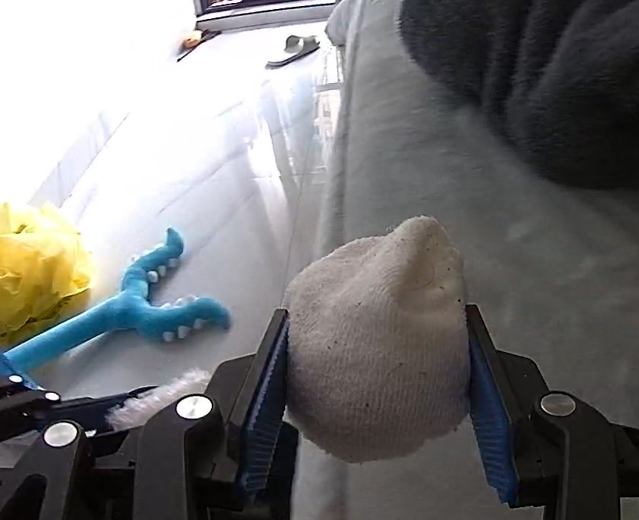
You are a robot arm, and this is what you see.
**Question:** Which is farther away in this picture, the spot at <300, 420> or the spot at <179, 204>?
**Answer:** spot at <179, 204>

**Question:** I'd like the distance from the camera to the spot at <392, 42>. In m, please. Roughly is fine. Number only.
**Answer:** 0.52

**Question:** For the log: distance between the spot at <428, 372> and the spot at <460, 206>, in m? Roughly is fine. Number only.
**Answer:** 0.22

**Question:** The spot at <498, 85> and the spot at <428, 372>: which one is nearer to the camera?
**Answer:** spot at <428, 372>

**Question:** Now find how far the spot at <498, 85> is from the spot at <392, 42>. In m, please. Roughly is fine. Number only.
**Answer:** 0.25

